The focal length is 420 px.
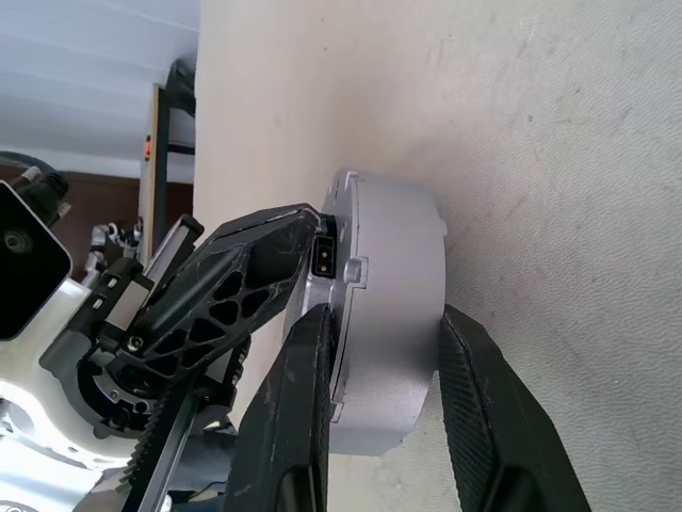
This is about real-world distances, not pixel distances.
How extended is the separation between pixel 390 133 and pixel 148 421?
135mm

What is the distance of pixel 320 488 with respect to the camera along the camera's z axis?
60mm

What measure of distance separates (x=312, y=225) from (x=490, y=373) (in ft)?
0.179

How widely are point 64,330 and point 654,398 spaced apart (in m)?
0.155

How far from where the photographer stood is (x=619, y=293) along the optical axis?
0.087 metres

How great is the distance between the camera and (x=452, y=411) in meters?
0.081

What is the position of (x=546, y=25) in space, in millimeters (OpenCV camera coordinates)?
(53, -58, 104)

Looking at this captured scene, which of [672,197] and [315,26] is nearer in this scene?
[672,197]

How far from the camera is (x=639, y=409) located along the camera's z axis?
8.3 centimetres

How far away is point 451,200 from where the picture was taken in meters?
0.135

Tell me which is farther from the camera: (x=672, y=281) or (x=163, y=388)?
(x=163, y=388)

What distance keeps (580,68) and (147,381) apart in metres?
0.148

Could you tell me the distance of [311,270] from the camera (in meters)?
0.109

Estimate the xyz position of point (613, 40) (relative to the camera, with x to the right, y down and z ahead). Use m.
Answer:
(0.060, -0.046, 0.089)

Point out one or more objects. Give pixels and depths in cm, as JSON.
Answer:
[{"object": "motor housing", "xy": [389, 319], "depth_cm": 9.1}]

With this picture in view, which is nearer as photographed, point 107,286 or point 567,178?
point 567,178

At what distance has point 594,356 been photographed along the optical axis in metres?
0.092

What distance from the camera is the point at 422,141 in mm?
150
